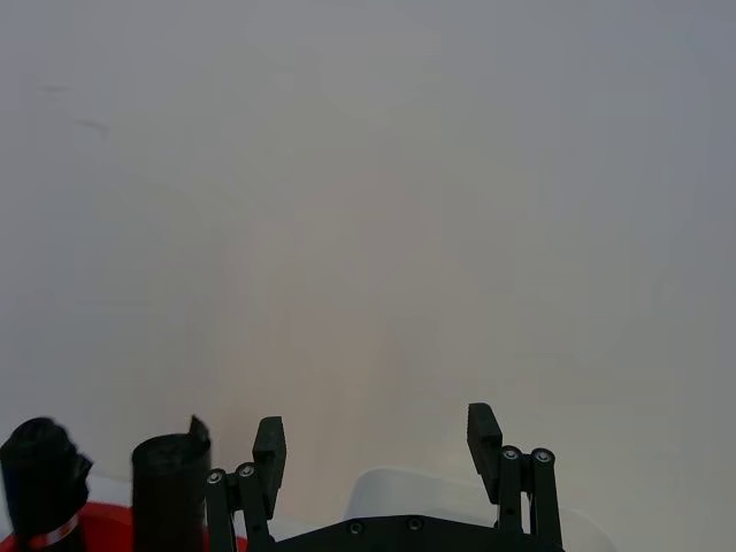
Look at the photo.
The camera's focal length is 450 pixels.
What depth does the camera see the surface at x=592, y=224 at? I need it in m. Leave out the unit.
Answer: 0.321
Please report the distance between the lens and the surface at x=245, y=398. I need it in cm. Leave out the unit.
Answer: 41.4
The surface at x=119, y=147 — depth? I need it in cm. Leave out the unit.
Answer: 36.2
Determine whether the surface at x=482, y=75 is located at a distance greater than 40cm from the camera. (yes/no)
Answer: no
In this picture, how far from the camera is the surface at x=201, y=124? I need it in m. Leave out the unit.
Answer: 0.346
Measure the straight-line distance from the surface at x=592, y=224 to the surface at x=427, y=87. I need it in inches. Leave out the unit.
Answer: 6.0
